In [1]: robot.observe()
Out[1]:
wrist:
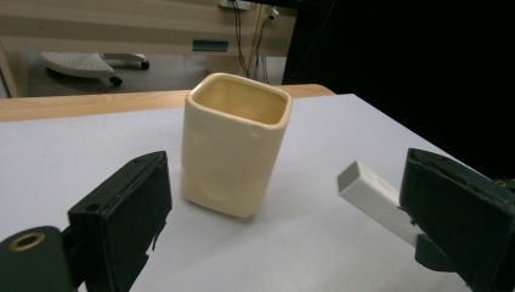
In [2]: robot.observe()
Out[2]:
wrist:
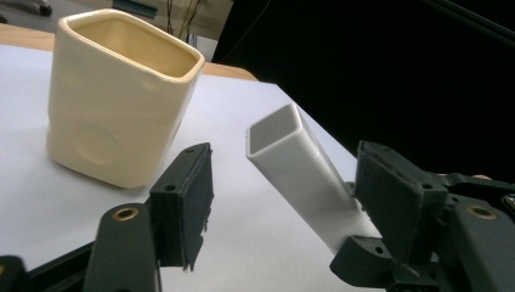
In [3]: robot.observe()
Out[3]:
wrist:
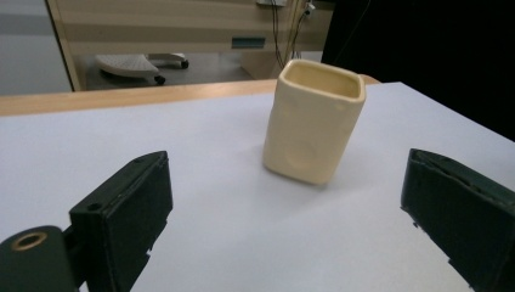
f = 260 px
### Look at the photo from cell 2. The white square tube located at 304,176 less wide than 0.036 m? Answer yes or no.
Yes.

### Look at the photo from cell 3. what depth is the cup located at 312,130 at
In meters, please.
It's 0.250 m away.

